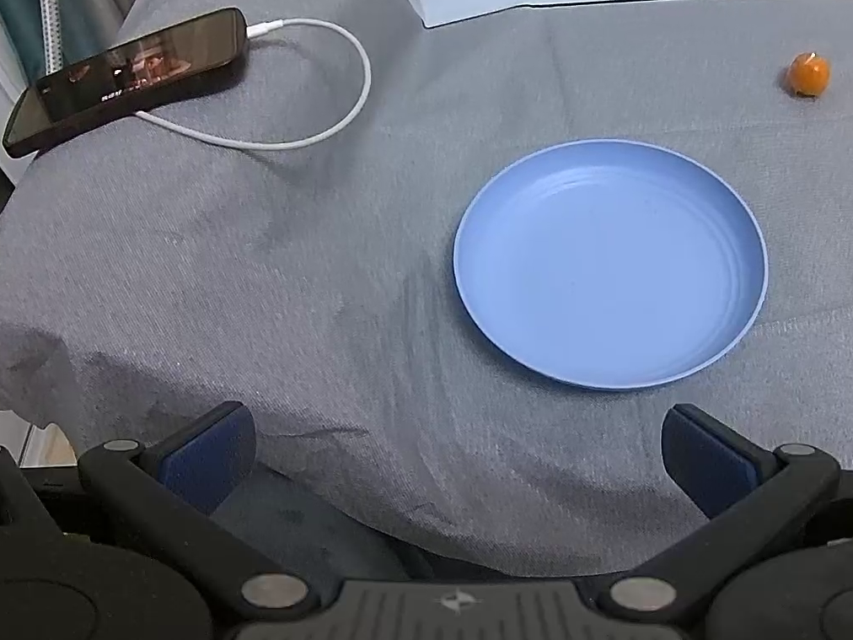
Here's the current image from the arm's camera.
> Is the blue plate located at (605,262) small enough across to fit a 400 millimeters opening? (yes/no)
yes
> Between the phone located at (193,57) and the blue plate located at (605,262), which is at greater depth?
the blue plate
> What's the as-the-crow-flies distance from the phone located at (193,57) to the blue plate located at (605,262)?
288 millimeters
